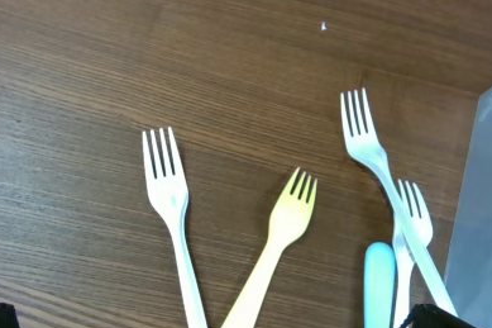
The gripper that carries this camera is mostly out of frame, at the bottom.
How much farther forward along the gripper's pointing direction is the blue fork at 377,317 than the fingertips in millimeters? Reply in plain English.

Around 131 millimeters forward.

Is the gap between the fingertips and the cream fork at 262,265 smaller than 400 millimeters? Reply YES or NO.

YES.

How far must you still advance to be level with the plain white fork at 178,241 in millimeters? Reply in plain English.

About 147 millimeters along the axis.

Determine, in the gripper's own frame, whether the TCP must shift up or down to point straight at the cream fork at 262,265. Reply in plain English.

To aim directly at the cream fork at 262,265, the end effector must shift, in its own frame, down.

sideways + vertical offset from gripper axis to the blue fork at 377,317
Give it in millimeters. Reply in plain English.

In the end effector's frame, pointing the fingers straight at the blue fork at 377,317 calls for a shift of 106 millimeters to the right and 128 millimeters down.

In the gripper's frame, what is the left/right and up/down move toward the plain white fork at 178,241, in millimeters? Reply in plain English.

Shift 24 millimeters to the left and 79 millimeters down.

